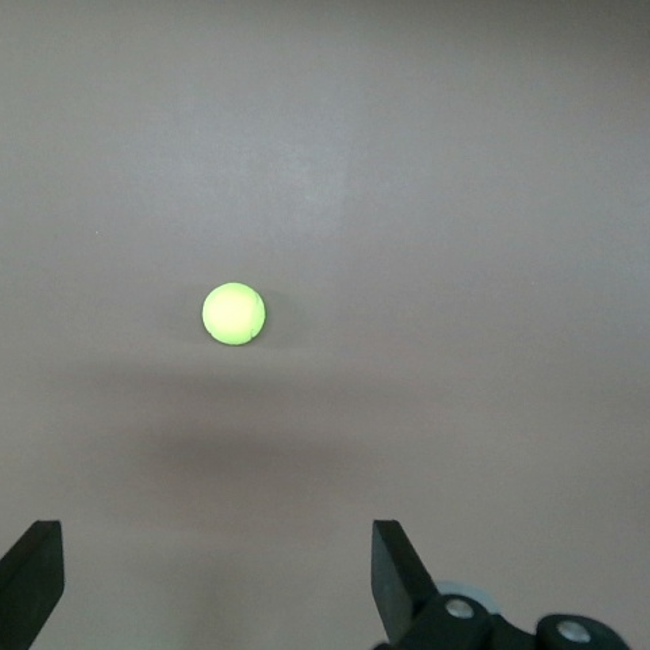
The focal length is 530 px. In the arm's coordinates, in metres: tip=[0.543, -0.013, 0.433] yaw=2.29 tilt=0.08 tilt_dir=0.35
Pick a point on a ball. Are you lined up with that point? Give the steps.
Ball: at (233, 312)
Spot straight below the gripper: (253, 328)
Error right in the image ≈ -0.020 m
Error up in the image ≈ 0.019 m
Image right, in the arm's axes = (cos(yaw), sin(yaw)) = (cos(2.29), sin(2.29)) = (-0.659, 0.752)
Image up, in the arm's axes = (-sin(yaw), cos(yaw)) = (-0.752, -0.659)
Move = error right × image right + error up × image up = -0.020 × (-0.659, 0.752) + 0.019 × (-0.752, -0.659) = (-0.001, -0.028) m
Target = tip + move = (0.543, -0.013) + (-0.001, -0.028) = (0.542, -0.041) m
Distance to move = √((-0.001)² + (-0.028)²) = 0.028 m
Lined up (within 0.02 m)? 0.028 ≥ 0.02, so no
